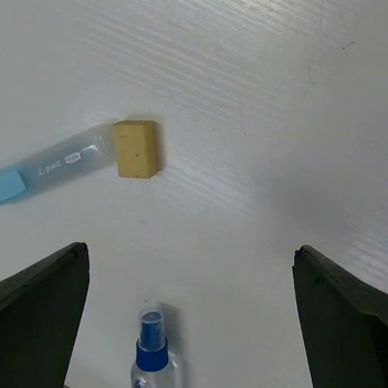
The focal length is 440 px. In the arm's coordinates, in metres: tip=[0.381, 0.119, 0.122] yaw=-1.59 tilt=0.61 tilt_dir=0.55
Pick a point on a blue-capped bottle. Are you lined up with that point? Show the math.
Blue-capped bottle: at (154, 387)
Going straight down, the gripper lands at: (263, 168)
Gap right in the picture ≈ -0.065 m
Gap up in the picture ≈ -0.160 m
Picture right, in the arm's axes = (cos(yaw), sin(yaw)) = (cos(-1.59), sin(-1.59)) = (-0.019, -1.000)
Picture up, in the arm's axes = (-sin(yaw), cos(yaw)) = (1.000, -0.019)
Move = gap right · picture right + gap up · picture up = -0.065 · (-0.019, -1.000) + (-0.160) · (1.000, -0.019) = (-0.159, 0.068) m
New position = tip + move = (0.381, 0.119) + (-0.159, 0.068) = (0.222, 0.187) m
Length of the move = √((-0.159)² + 0.068²) = 0.173 m
Lined up (within 0.02 m)? 0.173 ≥ 0.02, so no
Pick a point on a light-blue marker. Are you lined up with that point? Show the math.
Light-blue marker: at (47, 168)
Going straight down, the gripper lands at: (263, 168)
Gap right in the picture ≈ -0.139 m
Gap up in the picture ≈ -0.011 m
Picture right, in the arm's axes = (cos(yaw), sin(yaw)) = (cos(-1.59), sin(-1.59)) = (-0.019, -1.000)
Picture up, in the arm's axes = (-sin(yaw), cos(yaw)) = (1.000, -0.019)
Move = gap right · picture right + gap up · picture up = -0.139 · (-0.019, -1.000) + (-0.011) · (1.000, -0.019) = (-0.008, 0.139) m
New position = tip + move = (0.381, 0.119) + (-0.008, 0.139) = (0.373, 0.258) m
Length of the move = √((-0.008)² + 0.139²) = 0.139 m
Lined up (within 0.02 m)? 0.139 ≥ 0.02, so no
